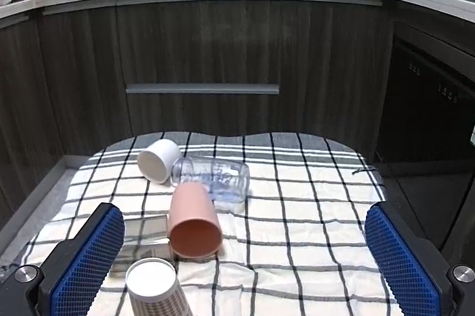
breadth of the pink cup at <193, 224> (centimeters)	6.5
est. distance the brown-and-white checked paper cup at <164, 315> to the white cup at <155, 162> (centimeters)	32.4
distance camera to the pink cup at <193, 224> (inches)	15.9
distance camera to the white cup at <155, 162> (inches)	22.3
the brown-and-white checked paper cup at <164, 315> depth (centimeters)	27.5
